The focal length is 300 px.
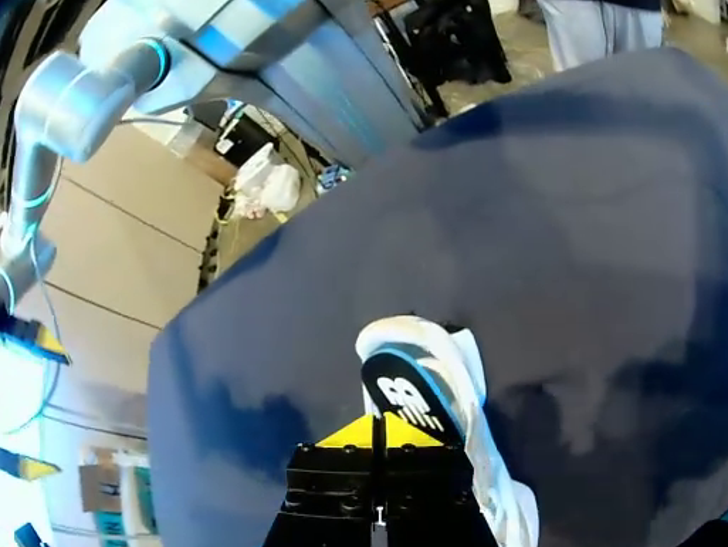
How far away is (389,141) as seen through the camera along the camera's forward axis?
0.765m

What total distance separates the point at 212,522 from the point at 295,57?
951 millimetres

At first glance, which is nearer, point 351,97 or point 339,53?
point 339,53

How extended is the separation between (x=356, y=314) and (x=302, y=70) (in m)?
0.548

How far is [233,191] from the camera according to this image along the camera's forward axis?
9.125ft

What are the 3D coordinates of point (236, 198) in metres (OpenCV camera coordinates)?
(-1.141, -0.686, 2.459)

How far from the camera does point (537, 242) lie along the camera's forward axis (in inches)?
11.04

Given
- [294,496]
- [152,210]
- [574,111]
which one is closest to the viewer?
[294,496]

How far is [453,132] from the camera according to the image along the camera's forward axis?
41.2 centimetres

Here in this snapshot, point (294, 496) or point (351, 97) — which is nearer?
point (294, 496)

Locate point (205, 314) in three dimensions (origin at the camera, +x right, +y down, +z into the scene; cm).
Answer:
(-36.6, 8.7, 61.6)

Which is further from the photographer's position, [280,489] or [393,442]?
[280,489]

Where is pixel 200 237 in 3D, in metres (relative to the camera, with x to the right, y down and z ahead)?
(-1.516, -0.355, 2.488)

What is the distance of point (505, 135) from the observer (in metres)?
0.357

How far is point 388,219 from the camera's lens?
412 millimetres

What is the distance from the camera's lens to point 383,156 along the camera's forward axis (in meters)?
0.477

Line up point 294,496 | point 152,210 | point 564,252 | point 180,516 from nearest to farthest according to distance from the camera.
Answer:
1. point 294,496
2. point 564,252
3. point 180,516
4. point 152,210

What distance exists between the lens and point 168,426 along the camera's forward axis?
566mm

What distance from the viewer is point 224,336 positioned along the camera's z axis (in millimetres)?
534

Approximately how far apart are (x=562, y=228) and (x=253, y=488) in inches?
21.57

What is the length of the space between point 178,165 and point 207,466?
2883 mm

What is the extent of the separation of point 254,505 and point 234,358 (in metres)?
0.258

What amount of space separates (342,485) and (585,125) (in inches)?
18.16
